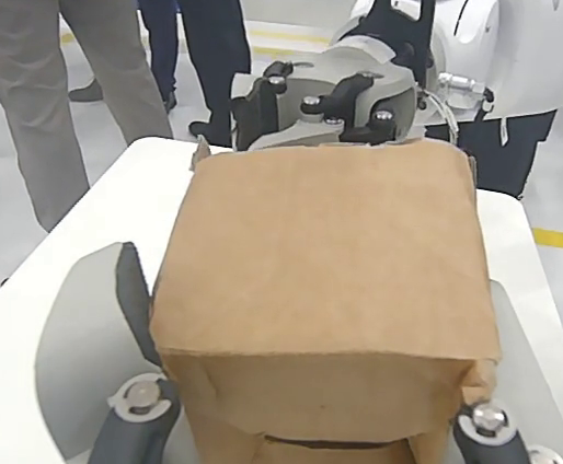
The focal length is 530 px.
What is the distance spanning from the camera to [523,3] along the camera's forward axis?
35.1cm

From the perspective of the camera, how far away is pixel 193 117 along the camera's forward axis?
237.2 cm

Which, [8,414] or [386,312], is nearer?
[386,312]

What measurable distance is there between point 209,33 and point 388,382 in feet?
6.156

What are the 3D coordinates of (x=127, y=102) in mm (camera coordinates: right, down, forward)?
(-380, -318, 1364)

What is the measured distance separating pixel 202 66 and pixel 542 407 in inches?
77.22

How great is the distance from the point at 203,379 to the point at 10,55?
113.6 cm

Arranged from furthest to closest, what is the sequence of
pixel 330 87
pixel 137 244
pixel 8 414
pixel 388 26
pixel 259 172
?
pixel 137 244
pixel 8 414
pixel 388 26
pixel 330 87
pixel 259 172

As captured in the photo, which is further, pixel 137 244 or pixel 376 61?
pixel 137 244

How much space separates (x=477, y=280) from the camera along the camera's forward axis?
10.3 centimetres

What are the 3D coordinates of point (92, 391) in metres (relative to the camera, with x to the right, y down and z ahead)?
(-0.033, 0.028, 0.092)

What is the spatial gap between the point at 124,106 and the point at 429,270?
1.375 metres

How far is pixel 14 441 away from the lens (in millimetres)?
405

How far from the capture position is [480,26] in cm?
34.9

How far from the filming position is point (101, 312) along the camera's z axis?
100mm

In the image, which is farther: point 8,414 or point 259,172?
point 8,414

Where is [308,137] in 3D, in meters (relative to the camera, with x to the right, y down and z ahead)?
(0.012, -0.040, 0.231)

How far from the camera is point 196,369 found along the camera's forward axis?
99 millimetres

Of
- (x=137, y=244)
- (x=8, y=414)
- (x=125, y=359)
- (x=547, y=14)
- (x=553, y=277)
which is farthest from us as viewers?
(x=553, y=277)

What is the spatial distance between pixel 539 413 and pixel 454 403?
0.016 m

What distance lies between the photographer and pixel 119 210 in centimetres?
67.8

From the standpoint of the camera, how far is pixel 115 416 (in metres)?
0.083

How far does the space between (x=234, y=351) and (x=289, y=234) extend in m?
0.033
